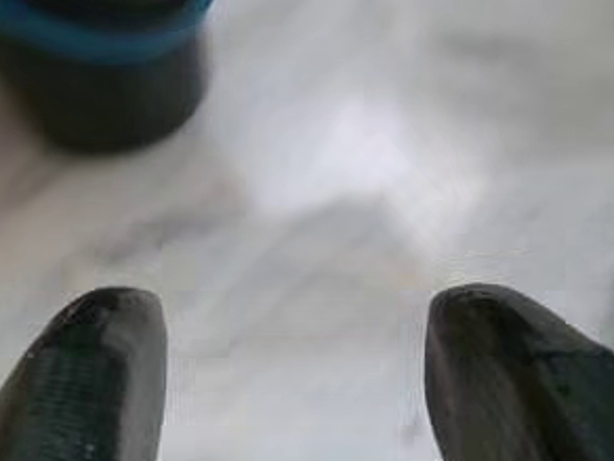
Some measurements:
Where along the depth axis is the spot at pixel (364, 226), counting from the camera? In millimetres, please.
884 millimetres
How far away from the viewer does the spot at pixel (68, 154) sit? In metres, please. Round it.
0.96 metres
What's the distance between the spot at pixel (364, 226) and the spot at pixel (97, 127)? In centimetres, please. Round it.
30 centimetres
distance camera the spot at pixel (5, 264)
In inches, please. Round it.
35 inches
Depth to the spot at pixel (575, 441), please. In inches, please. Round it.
3 inches
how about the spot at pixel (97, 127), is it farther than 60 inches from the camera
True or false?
False
